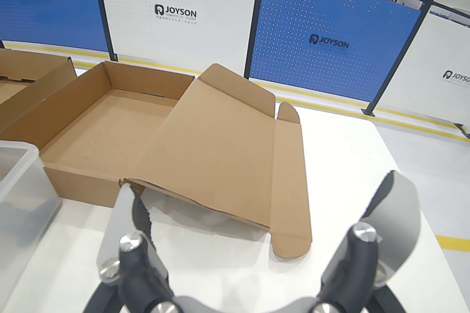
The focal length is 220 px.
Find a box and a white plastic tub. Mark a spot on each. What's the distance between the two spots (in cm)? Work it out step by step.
Box: pixel (216, 149), depth ~ 35.8 cm
White plastic tub: pixel (20, 212), depth ~ 21.8 cm
Difference across the image ~ 21.3 cm
Depth difference = 35.8 - 21.8 = 14.0 cm
Distance = sqrt(difference across the image**2 + depth difference**2) = sqrt(21.3**2 + 14.0**2) = 25.5 cm
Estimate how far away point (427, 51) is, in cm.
196.6
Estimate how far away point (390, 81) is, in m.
2.233
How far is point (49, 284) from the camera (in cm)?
22.9
